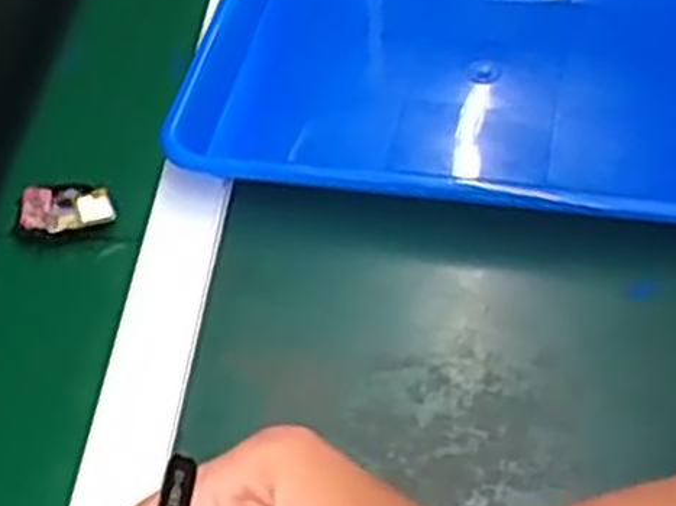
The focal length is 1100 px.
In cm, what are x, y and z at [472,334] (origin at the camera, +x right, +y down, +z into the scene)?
(6.6, 4.0, 53.5)

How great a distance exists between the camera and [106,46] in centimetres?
92.2

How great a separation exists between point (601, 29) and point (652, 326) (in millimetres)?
249

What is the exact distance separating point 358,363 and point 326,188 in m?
0.113

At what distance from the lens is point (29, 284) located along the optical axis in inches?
23.51

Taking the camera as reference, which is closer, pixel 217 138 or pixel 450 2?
pixel 217 138

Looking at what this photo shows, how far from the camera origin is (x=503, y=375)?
516 millimetres

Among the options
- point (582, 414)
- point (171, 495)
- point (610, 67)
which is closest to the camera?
point (171, 495)

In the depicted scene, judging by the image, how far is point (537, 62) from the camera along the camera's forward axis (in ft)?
2.202

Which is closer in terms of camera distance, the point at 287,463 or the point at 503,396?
the point at 287,463

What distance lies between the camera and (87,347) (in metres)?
0.597

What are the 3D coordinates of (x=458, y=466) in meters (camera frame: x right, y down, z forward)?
(0.054, 0.096, 0.489)

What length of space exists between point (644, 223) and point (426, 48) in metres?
0.183

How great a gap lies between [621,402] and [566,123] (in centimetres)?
19.1

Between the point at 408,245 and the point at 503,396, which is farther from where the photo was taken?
the point at 408,245

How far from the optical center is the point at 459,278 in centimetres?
57.0

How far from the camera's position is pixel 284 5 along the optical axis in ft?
2.378

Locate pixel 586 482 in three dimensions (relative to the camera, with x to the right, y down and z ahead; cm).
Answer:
(11.0, 10.1, 47.9)

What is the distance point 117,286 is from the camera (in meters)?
0.603

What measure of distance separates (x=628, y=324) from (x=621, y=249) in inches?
2.16

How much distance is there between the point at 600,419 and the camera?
0.496 metres

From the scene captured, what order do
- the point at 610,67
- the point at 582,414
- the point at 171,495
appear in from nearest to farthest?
the point at 171,495, the point at 582,414, the point at 610,67

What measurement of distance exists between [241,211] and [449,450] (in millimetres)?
191
